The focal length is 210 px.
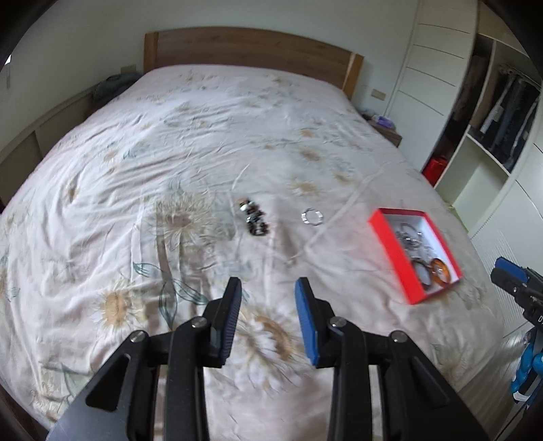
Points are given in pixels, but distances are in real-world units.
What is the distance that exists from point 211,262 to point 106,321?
0.570ft

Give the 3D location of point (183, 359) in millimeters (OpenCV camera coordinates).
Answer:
(-28, 43, 55)

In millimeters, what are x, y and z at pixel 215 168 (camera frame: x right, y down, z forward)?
(-115, -131, 431)

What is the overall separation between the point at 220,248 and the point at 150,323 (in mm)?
154

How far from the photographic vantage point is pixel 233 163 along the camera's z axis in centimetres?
45.4

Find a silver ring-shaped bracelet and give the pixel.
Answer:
(312, 216)

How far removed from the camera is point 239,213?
363 millimetres

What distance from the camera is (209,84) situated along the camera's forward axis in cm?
99.2

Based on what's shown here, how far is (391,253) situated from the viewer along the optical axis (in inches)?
13.49

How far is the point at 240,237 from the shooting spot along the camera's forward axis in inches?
13.08

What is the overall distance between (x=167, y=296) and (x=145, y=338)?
190mm

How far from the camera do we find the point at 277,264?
306mm

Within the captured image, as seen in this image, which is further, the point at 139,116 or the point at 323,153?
the point at 139,116

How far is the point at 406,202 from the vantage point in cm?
49.7

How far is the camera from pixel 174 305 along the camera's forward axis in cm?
22.8

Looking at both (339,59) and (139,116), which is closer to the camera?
(139,116)

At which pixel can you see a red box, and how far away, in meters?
[394,251], 0.335 meters

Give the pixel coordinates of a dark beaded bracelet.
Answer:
[255, 219]

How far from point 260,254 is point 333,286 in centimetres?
12.3

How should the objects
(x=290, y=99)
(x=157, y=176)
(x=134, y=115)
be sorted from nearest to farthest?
(x=157, y=176) < (x=134, y=115) < (x=290, y=99)
